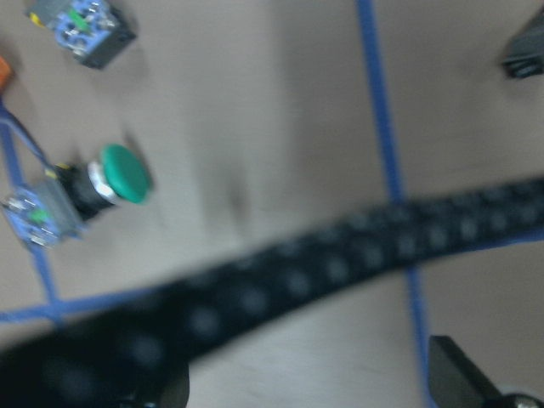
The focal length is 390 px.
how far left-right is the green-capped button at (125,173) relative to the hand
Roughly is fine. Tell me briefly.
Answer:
Just about 101 millimeters to the left.
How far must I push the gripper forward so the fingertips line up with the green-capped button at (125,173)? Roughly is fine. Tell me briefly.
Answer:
81 millimeters forward.
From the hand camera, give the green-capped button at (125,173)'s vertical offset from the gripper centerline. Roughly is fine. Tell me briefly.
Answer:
The green-capped button at (125,173) is 67 millimeters up.
